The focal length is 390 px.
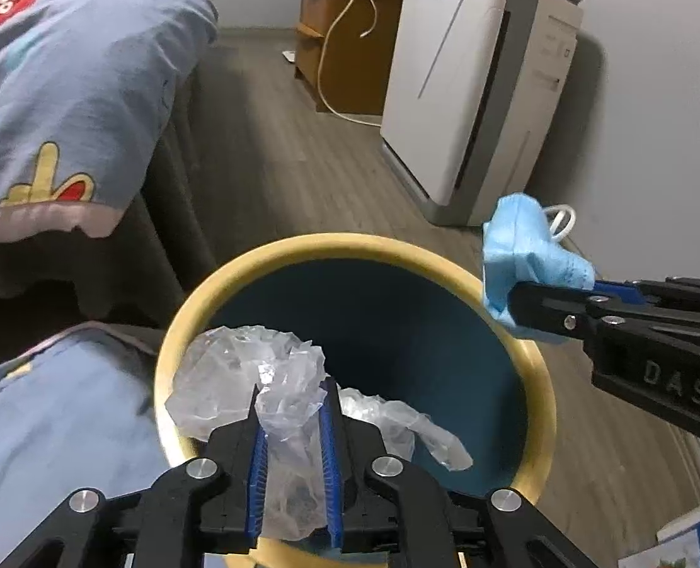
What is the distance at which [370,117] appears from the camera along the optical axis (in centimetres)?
127.2

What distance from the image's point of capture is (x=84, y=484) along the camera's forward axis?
16.5 cm

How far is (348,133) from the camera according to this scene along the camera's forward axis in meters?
1.142

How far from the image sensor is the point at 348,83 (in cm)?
117.9

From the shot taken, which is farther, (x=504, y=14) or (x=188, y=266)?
(x=504, y=14)

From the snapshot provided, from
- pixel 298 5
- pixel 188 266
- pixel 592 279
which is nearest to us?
pixel 592 279

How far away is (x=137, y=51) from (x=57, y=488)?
0.937 ft

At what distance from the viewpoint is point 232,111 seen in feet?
3.852

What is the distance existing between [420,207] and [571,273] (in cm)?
75.8

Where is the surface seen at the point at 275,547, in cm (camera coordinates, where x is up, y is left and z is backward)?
(-12.3, 3.1, -14.8)

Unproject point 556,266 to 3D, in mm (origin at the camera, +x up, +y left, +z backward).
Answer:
(8, -86, -145)

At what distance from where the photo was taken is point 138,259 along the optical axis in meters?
0.366

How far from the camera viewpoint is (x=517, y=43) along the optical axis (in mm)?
567

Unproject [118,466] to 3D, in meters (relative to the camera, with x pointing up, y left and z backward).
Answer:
(-0.107, 0.132, -0.178)

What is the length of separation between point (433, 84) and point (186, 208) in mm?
611

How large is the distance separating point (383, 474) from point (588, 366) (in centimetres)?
72.8

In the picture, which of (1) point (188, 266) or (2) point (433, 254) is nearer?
(2) point (433, 254)

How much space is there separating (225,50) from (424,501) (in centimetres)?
244.0

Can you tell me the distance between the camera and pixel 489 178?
787 millimetres

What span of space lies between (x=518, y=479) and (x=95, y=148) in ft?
1.072

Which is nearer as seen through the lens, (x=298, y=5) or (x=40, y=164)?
(x=40, y=164)

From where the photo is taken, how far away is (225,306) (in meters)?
0.263

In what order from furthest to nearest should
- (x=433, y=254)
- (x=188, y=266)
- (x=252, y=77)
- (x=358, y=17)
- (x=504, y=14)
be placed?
(x=252, y=77) → (x=358, y=17) → (x=504, y=14) → (x=188, y=266) → (x=433, y=254)
